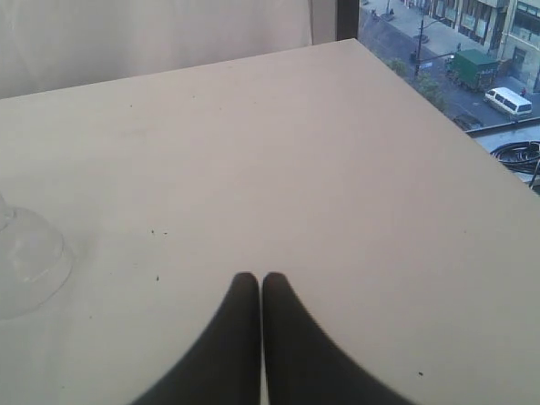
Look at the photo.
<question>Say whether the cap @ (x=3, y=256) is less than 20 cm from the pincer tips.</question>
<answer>no</answer>
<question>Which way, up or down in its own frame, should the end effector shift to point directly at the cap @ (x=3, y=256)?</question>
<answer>down</answer>
